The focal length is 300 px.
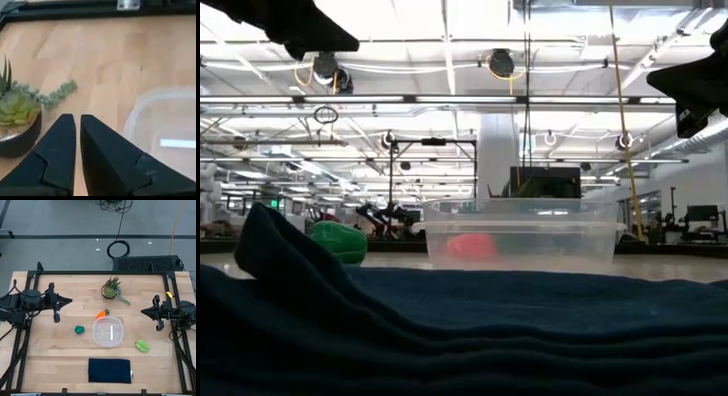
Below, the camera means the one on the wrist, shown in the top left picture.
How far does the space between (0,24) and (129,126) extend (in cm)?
46.6

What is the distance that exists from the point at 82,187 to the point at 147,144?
107 mm

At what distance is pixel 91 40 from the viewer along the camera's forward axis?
63.8 centimetres

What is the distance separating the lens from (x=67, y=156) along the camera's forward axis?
0.074 meters

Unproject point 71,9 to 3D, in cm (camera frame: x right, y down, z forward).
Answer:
(-6.6, -21.7, 72.0)

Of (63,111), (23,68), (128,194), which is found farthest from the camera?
(23,68)

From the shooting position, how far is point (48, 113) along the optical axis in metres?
0.488

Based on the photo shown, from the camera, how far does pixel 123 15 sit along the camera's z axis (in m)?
0.693

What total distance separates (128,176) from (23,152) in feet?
1.216

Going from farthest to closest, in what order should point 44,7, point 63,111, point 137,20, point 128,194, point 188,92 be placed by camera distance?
point 44,7 > point 137,20 > point 63,111 > point 188,92 > point 128,194

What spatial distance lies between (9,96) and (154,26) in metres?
0.383

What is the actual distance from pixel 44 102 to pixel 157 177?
1.416 ft

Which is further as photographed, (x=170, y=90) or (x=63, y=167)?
(x=170, y=90)

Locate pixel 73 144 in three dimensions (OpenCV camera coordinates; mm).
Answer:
(-7, 13, 84)

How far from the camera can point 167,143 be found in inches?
16.77

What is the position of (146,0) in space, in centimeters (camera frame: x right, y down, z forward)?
(10.8, -22.1, 68.4)

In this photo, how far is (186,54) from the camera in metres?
0.574

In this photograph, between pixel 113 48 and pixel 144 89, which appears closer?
pixel 144 89

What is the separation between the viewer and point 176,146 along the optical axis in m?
0.420

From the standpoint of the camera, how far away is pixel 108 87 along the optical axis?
20.59 inches

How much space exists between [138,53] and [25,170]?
54.2cm

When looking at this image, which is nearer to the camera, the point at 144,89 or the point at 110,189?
the point at 110,189

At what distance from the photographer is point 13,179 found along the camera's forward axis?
0.062 m
